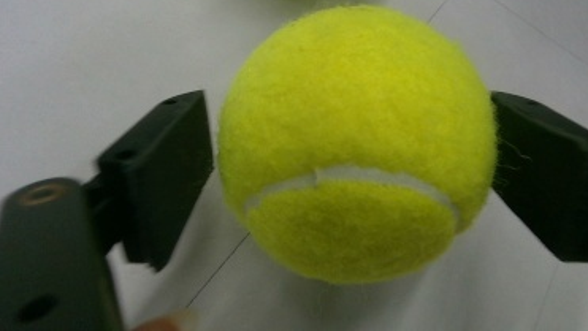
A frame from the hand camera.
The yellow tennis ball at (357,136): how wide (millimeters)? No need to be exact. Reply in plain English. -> roughly 52 mm
